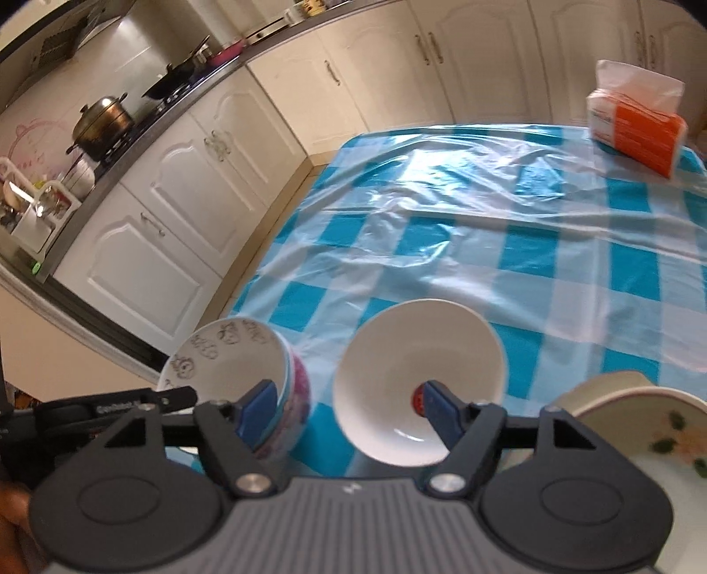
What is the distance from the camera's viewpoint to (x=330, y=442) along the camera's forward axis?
0.828ft

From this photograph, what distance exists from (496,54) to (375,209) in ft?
3.066

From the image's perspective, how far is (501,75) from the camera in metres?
0.834

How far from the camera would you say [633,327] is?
0.619 ft

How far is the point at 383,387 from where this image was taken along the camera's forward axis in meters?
0.238

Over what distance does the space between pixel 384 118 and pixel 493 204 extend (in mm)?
1125

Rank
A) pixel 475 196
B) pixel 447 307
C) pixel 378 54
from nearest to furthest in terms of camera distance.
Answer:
pixel 447 307 → pixel 475 196 → pixel 378 54

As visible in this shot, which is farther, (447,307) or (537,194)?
(537,194)

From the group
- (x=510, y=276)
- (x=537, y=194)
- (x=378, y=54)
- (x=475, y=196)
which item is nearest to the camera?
(x=510, y=276)

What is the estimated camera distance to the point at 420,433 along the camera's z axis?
8.96 inches

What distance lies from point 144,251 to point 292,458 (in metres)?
1.023

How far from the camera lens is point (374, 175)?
419 mm

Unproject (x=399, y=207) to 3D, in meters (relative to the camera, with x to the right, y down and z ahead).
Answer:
(0.051, -0.116, 0.360)

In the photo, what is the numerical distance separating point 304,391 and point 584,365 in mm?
209

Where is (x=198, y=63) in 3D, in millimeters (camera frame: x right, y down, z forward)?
(-741, -1172, 1113)

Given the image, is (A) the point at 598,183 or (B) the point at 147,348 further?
(B) the point at 147,348

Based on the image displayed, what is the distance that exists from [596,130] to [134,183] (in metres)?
1.218

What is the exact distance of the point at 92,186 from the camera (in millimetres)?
756

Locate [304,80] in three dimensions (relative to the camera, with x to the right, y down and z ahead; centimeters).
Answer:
(-20.9, -96.5, 113.4)

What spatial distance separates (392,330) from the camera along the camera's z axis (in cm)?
23.3

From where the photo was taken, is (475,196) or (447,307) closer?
(447,307)

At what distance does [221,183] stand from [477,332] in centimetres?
126.5

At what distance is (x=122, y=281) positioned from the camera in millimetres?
905
